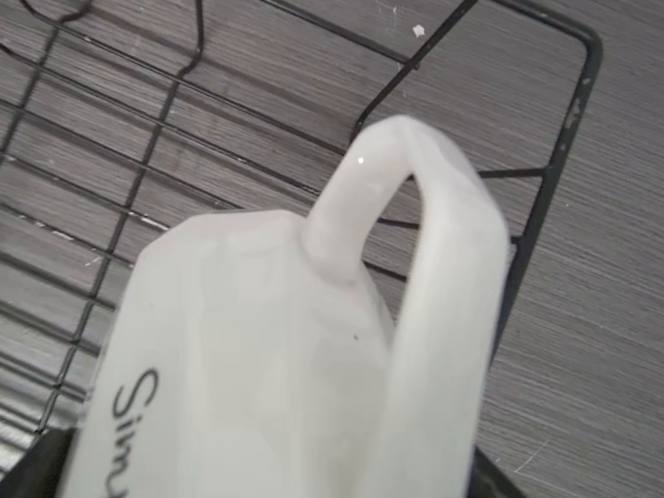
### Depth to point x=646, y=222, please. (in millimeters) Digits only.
326

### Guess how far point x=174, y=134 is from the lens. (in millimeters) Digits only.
253

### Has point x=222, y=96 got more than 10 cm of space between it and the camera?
yes

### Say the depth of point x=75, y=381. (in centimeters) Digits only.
25.1

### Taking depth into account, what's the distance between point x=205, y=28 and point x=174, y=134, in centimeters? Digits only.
6.6

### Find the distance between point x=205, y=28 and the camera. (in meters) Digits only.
0.254

